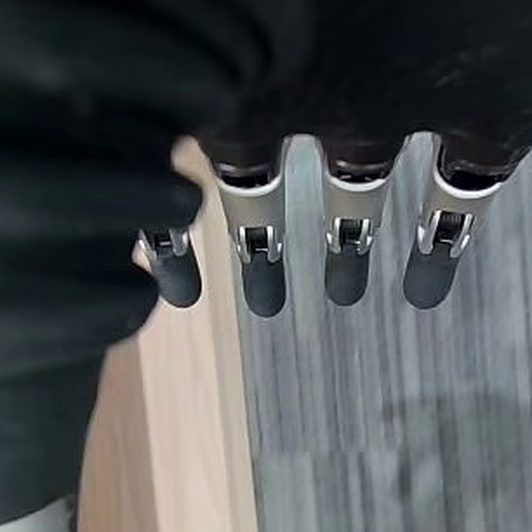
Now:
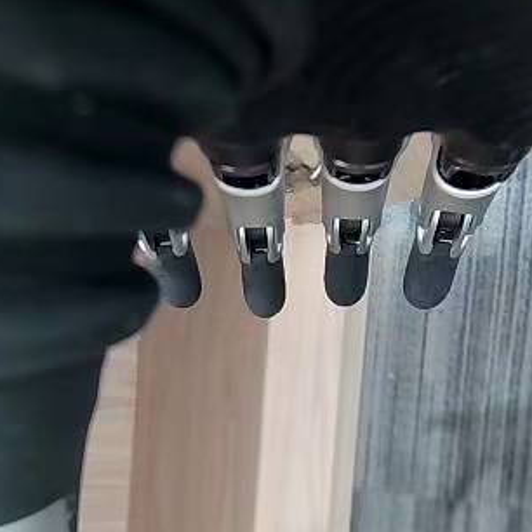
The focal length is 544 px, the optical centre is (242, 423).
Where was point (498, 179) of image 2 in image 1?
on the gripper
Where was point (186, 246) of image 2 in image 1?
on the gripper
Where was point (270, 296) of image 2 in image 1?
on the gripper
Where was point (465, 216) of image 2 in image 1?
on the gripper
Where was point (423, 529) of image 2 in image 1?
[322, 482]
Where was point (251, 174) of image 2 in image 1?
on the gripper
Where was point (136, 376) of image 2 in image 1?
hidden
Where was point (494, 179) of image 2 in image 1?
on the gripper
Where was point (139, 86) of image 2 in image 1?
on the gripper
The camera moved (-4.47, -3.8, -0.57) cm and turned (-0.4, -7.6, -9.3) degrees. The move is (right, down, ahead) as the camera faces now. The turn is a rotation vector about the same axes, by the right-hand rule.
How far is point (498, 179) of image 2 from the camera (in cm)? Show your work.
Match in image 1: it moves with the camera, so can't triangulate
Depth ≈ 12.7 cm
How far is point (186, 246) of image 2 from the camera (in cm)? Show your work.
Match in image 1: it moves with the camera, so can't triangulate
Depth ≈ 14.7 cm
